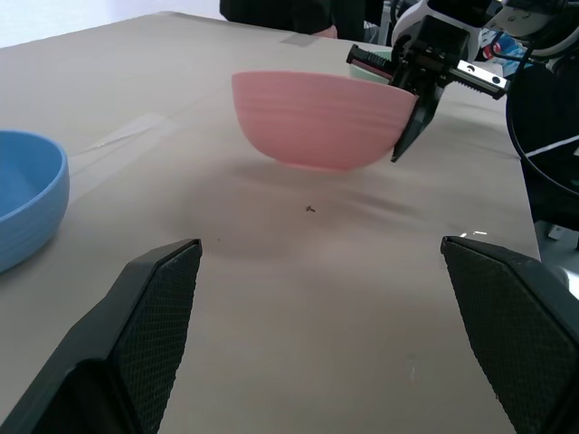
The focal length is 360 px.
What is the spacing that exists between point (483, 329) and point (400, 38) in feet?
0.959

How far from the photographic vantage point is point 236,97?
258 mm

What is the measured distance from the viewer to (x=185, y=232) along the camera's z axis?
268 millimetres

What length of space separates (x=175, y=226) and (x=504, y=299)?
24.0cm

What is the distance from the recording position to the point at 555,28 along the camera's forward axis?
0.334 metres

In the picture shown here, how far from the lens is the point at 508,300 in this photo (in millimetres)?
72

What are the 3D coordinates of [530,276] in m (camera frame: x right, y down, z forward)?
(0.048, 0.011, 0.070)

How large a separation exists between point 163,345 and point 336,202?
24.5cm

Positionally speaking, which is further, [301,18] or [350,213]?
[301,18]

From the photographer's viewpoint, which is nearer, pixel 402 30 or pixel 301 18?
pixel 402 30

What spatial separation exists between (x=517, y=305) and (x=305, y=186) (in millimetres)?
256

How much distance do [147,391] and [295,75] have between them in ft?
0.671

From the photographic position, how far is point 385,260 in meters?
0.254

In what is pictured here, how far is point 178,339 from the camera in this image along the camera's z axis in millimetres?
81

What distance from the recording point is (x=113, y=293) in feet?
0.224

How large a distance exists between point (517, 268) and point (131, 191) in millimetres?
300

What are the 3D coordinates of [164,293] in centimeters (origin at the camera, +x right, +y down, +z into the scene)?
(-2.6, 1.6, 7.5)

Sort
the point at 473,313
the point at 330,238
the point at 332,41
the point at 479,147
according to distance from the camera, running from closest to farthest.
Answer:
the point at 473,313 → the point at 330,238 → the point at 479,147 → the point at 332,41

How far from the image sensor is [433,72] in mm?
286

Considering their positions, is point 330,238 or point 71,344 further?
point 330,238

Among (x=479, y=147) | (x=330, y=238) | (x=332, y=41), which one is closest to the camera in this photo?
(x=330, y=238)

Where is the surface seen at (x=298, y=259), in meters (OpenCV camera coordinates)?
(0.006, 0.028, 0.251)

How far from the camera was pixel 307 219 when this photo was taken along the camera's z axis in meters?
0.286
